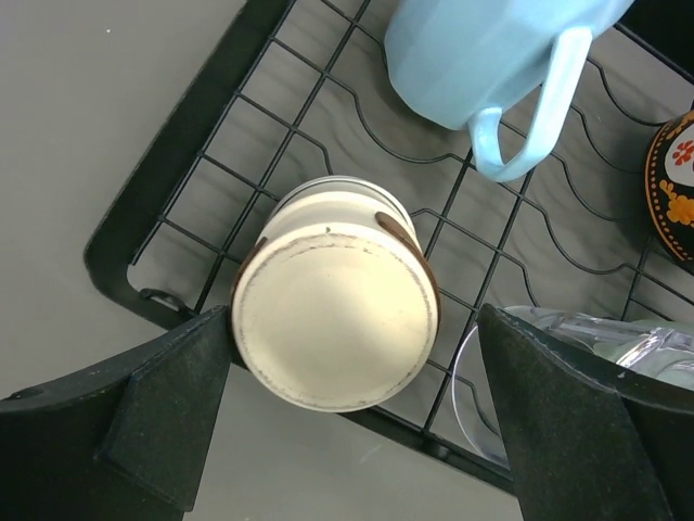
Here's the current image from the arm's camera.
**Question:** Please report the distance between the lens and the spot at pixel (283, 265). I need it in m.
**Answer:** 0.124 m

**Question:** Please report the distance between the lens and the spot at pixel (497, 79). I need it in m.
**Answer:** 0.183 m

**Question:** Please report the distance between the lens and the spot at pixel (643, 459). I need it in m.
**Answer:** 0.063 m

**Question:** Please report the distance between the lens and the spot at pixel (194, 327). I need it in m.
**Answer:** 0.120 m

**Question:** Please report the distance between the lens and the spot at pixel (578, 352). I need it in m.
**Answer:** 0.098 m

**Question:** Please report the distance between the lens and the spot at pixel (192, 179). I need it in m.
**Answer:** 0.202 m

